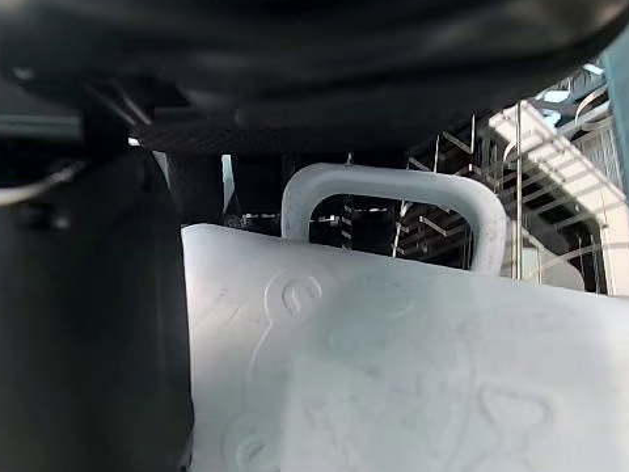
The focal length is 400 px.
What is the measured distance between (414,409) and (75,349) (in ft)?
0.185

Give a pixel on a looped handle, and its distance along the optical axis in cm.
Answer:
(392,192), 11.3 cm

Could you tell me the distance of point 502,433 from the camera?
68 millimetres

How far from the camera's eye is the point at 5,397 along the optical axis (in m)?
0.043

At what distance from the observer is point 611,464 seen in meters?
0.065

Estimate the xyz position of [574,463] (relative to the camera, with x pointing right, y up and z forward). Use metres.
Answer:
(0.042, -0.037, 0.065)

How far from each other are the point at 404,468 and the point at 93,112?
72mm

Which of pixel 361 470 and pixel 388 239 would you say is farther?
pixel 388 239

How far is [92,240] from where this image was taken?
4.7cm

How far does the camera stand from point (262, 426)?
7.1 cm

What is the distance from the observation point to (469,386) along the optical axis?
2.89 inches

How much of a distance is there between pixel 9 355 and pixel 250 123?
0.154 ft

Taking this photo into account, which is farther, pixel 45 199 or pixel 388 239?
pixel 388 239

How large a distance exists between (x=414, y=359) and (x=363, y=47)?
0.182ft

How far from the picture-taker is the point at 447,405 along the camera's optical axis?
0.071m

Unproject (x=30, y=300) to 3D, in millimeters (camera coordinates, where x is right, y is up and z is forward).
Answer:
(-32, -7, 43)

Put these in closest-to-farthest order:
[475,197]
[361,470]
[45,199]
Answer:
[45,199]
[361,470]
[475,197]

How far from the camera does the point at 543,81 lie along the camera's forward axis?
60 millimetres
